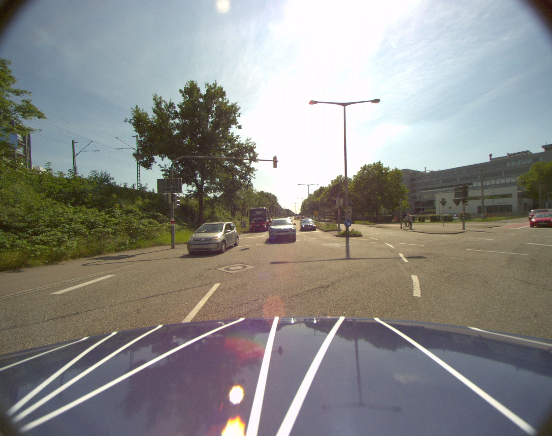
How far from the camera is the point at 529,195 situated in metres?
68.6

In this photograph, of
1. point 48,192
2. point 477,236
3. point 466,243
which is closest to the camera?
point 466,243

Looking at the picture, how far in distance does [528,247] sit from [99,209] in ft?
78.9

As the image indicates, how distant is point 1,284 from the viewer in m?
5.53

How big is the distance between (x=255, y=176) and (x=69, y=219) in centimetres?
2507

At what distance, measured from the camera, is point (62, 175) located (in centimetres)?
1535

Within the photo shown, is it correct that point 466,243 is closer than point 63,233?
No

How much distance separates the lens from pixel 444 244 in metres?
10.6

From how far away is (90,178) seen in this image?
1732cm

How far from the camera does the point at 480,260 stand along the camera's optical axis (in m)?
6.76

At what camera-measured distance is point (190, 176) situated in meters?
28.9

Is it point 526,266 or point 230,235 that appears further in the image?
point 230,235

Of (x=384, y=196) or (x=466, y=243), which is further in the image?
(x=384, y=196)

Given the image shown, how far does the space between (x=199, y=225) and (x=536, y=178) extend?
105690mm

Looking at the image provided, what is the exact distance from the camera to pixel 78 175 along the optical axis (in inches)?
628

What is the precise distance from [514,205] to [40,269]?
113492 millimetres

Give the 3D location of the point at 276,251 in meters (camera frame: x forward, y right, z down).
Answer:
(9.63, -0.05, 1.57)

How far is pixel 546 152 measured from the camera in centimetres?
7811

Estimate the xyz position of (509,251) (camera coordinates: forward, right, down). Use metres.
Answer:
(8.09, 9.68, 1.32)

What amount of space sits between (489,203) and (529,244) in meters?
95.9

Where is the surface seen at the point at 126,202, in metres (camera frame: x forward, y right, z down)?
(14.64, -11.38, -1.31)

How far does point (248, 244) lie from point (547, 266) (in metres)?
12.4

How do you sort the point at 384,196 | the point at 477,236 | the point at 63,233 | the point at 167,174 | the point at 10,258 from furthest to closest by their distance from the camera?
the point at 384,196, the point at 167,174, the point at 477,236, the point at 63,233, the point at 10,258
